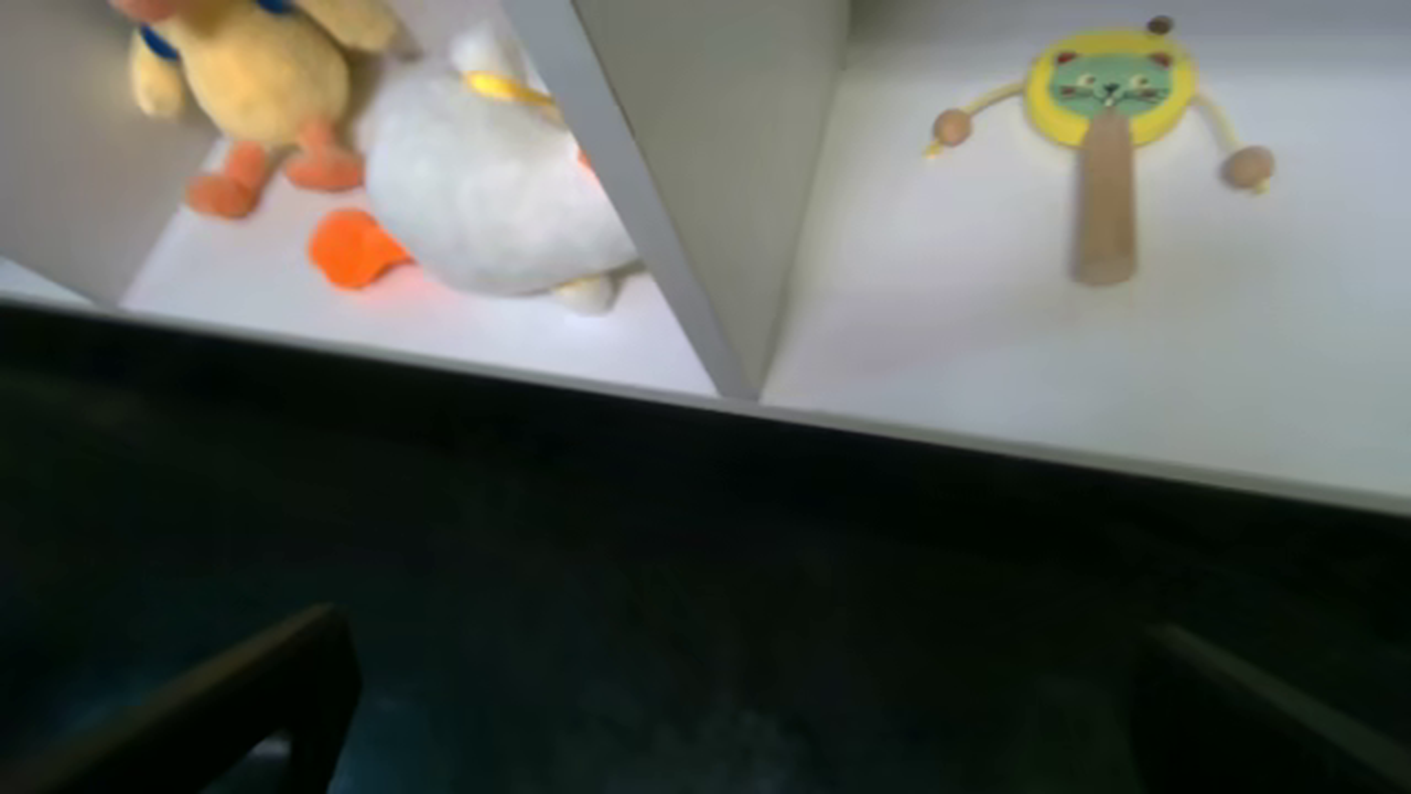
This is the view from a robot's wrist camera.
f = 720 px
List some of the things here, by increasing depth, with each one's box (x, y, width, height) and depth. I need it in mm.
1. white plush duck: [311, 24, 326, 289]; 220 mm
2. yellow cat rattle drum: [928, 18, 346, 267]; 242 mm
3. yellow plush duck: [110, 0, 289, 218]; 308 mm

